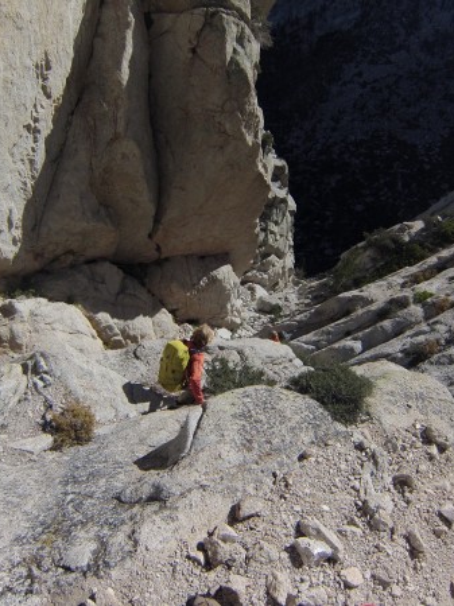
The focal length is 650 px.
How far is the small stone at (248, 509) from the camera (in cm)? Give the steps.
Edges: (232, 513), (264, 503)
Real size ≈ 31.4 cm
Apparent size = sqrt((264 - 232)^2 + (513 - 503)^2) = 34 px
Depth = focal length * real size / apparent size = 650 * 31.4 / 34 = 600.3 cm
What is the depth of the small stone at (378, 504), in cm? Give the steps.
Edges: (362, 503), (393, 503)
Real size ≈ 30.7 cm
Apparent size = 393 - 362 = 31 px
Depth = focal length * real size / apparent size = 650 * 30.7 / 31 = 643.7 cm
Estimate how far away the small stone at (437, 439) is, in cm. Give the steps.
Edges: (420, 431), (450, 446)
Real size ≈ 39.0 cm
Apparent size = sqrt((450 - 420)^2 + (446 - 431)^2) = 34 px
Depth = focal length * real size / apparent size = 650 * 39.0 / 34 = 745.6 cm
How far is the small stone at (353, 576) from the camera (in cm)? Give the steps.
Edges: (340, 578), (363, 578)
Real size ≈ 20.2 cm
Apparent size = 363 - 340 = 23 px
Depth = focal length * real size / apparent size = 650 * 20.2 / 23 = 570.9 cm
